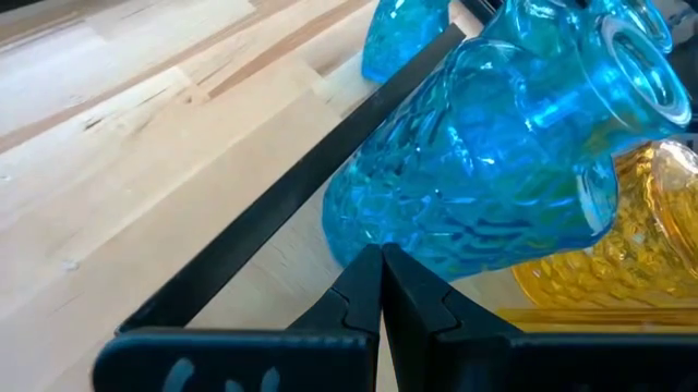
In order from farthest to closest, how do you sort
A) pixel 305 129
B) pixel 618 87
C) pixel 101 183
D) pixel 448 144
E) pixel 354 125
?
pixel 305 129
pixel 101 183
pixel 354 125
pixel 448 144
pixel 618 87

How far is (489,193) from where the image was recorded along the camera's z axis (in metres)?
0.10

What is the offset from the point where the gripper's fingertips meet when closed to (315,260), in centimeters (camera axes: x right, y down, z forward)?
(-4.0, 3.3, 18.8)

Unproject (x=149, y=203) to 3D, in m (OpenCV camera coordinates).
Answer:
(-0.148, 0.003, 0.259)

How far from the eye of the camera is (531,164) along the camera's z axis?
90mm

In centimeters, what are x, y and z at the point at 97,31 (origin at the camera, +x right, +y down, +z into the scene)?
(-20.9, -13.9, 28.9)

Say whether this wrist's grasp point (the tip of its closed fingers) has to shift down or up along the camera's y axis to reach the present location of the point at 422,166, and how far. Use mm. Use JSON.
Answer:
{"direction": "up", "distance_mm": 29}

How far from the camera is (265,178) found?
306 millimetres

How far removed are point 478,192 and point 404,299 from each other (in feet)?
0.14

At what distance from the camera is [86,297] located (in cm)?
22.3

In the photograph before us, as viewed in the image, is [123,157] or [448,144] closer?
[448,144]

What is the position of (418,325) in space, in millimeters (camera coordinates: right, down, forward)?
(13, 24, 67)

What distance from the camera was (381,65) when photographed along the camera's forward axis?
14.79 inches

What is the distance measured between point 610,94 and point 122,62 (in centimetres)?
33.6

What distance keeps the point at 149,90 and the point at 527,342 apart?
0.33 meters

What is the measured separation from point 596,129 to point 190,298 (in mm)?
108

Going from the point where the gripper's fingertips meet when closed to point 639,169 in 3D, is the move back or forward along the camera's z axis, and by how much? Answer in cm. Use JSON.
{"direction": "forward", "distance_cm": 2.9}

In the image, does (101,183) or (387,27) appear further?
(387,27)

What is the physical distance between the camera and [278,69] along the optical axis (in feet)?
1.17

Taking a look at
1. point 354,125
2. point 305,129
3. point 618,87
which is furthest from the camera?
point 305,129

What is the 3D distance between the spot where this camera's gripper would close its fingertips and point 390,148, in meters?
0.04

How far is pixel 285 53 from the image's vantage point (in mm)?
367

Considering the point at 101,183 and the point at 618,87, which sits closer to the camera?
the point at 618,87

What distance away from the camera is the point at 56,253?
22.4 centimetres

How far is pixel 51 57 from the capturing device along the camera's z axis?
0.872 ft

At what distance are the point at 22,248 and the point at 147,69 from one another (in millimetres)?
164

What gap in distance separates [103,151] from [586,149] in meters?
0.30
